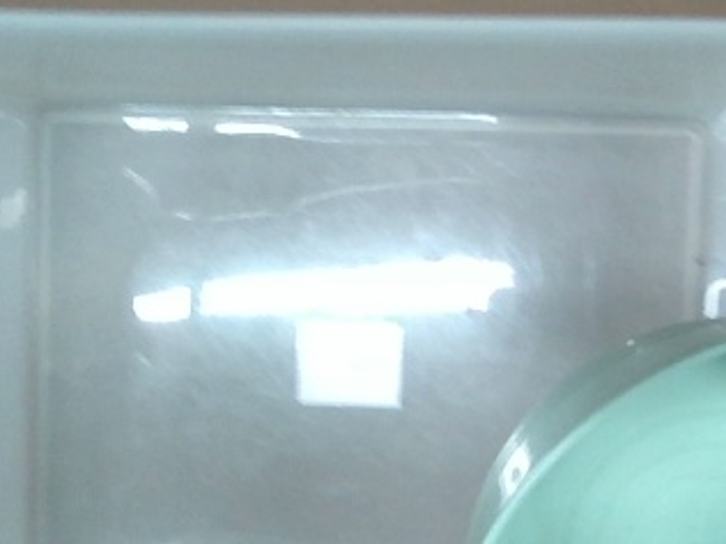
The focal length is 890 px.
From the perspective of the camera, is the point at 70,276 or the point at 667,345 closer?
the point at 667,345

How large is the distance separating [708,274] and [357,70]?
165mm

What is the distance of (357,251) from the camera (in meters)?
0.390

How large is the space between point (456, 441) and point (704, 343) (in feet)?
0.805

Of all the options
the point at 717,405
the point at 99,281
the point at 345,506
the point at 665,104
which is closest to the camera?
the point at 717,405

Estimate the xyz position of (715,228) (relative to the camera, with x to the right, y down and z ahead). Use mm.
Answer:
(147, -19, 356)

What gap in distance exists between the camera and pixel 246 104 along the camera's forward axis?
15.71 inches

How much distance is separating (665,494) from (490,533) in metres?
0.058

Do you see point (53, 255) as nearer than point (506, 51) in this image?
No

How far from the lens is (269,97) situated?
39.3 centimetres

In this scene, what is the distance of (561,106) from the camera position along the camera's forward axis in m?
0.368

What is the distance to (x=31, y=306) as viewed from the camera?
420 mm

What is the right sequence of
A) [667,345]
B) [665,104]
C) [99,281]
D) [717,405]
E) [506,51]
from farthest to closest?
[99,281]
[665,104]
[506,51]
[717,405]
[667,345]

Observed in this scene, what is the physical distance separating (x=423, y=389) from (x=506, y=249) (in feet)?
0.228

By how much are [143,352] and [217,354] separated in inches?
1.29

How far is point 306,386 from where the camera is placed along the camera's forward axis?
39.2 cm

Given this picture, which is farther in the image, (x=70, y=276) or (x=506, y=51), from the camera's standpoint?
(x=70, y=276)

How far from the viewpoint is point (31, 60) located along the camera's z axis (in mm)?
360

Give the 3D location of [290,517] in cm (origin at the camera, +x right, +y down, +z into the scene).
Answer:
(-3.1, 10.8, 39.2)

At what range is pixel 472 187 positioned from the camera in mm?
380

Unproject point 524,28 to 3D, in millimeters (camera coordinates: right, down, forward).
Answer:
(50, -75, 274)

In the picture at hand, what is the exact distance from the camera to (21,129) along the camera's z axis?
41.7cm
